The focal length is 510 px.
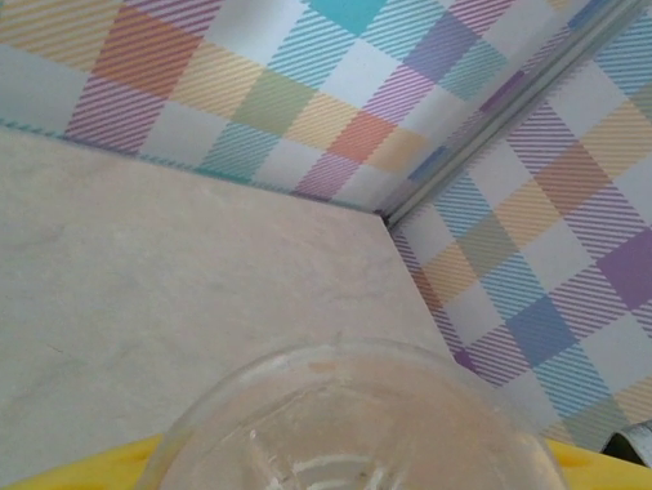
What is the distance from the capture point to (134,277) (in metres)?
0.520

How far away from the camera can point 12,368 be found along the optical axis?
0.394 meters

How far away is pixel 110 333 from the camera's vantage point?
0.463 m

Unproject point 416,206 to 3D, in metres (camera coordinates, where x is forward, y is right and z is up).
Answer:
(0.976, 0.176, 0.072)

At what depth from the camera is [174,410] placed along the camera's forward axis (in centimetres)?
45.4

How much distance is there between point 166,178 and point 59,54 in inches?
6.95

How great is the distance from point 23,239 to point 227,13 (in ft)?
1.012

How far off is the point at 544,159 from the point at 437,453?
0.837 metres

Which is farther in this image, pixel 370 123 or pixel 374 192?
pixel 374 192

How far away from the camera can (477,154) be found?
0.901m

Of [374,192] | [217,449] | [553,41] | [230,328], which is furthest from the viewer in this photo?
[374,192]

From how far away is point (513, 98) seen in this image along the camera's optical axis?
84.1 centimetres

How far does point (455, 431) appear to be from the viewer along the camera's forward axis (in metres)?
0.082

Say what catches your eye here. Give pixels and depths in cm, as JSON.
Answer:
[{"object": "bottle", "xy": [353, 475], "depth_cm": 8.0}]

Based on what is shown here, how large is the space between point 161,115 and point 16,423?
15.25 inches

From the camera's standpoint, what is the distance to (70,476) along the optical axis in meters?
0.073

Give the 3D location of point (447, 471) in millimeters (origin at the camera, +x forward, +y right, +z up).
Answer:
(78, 20, -36)

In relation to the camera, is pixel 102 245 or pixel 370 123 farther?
pixel 370 123
